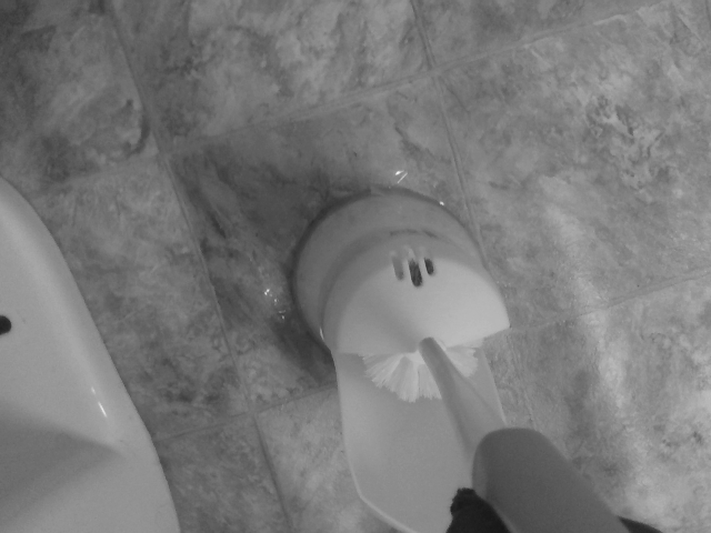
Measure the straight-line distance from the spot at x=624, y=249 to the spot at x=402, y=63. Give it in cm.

Somewhere around 18 cm.

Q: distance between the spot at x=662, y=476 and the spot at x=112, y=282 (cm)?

I'd say 38 cm.

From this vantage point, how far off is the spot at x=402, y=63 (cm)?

About 41 cm from the camera.

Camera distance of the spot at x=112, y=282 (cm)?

42 cm or so.

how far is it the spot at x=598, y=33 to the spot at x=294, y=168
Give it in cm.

Just about 20 cm.

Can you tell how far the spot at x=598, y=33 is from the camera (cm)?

About 41 cm.

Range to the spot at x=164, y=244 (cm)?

42 cm, roughly.

